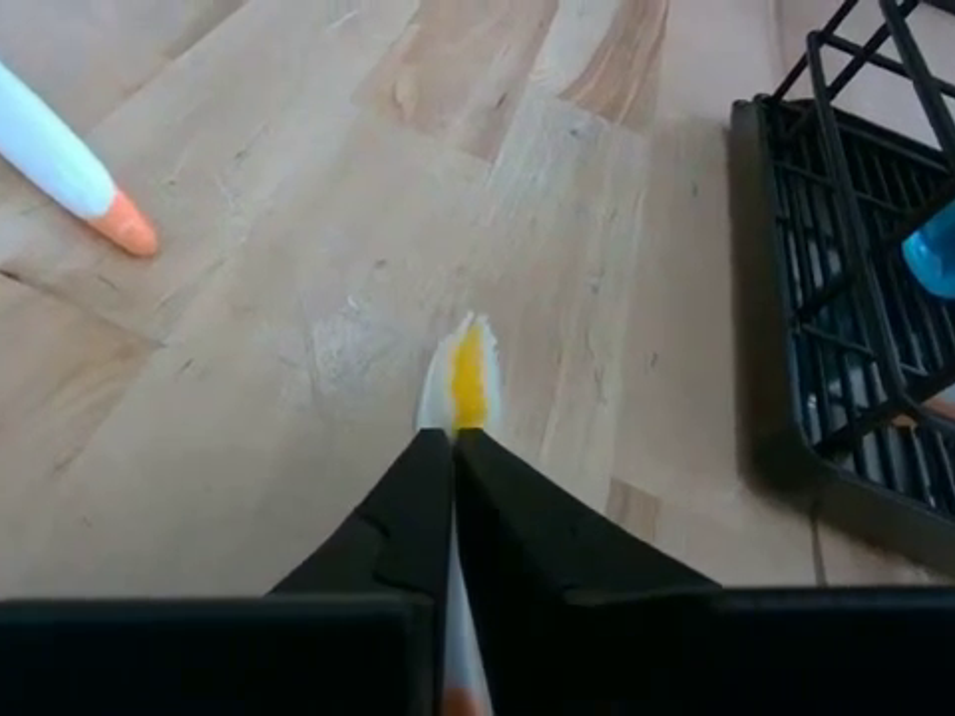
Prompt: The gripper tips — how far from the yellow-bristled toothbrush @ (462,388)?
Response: 2.2 centimetres

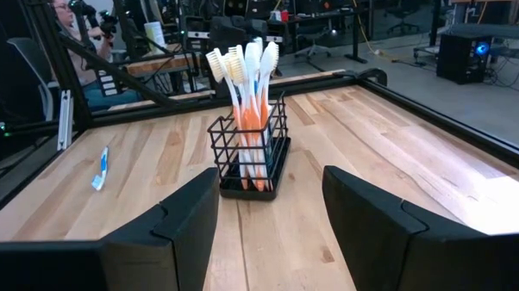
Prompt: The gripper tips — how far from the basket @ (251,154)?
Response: 23.4 centimetres

